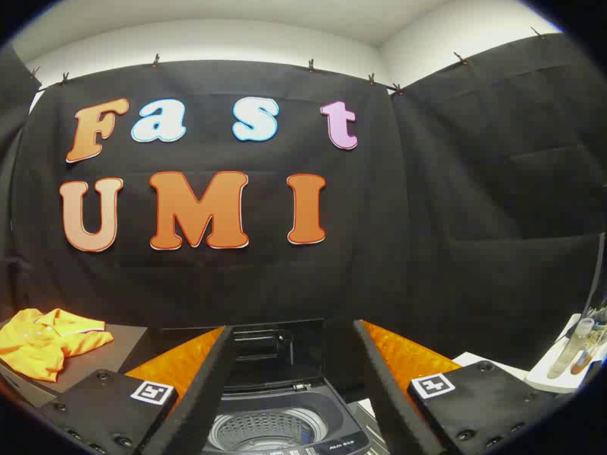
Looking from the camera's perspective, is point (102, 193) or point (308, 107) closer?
point (102, 193)

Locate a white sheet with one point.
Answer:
[464,360]

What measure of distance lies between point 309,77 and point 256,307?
139.1 centimetres

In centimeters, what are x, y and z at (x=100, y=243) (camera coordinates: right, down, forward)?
(-84.2, 7.5, 78.9)

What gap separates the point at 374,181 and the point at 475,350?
114.4 cm

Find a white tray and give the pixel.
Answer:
(551, 378)

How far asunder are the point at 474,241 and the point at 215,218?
1160 mm

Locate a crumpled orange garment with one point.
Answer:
(45, 340)

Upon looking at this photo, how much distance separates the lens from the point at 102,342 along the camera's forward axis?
330mm

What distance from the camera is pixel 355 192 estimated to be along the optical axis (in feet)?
3.867

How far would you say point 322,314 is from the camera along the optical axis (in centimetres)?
107.7

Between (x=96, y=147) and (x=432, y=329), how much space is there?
6.493 ft

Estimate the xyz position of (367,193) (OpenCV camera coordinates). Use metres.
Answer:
(0.319, -0.193, 1.203)

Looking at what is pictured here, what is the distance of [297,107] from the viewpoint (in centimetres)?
112.1

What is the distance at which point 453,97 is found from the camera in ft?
3.210

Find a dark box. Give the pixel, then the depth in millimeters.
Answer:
[122,340], 374 millimeters

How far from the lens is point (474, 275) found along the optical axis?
0.953 m

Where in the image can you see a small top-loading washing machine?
(285, 450)

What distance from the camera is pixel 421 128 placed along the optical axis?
1.199 meters

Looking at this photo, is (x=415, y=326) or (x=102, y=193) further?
(x=415, y=326)

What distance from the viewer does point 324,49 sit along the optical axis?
4.514ft
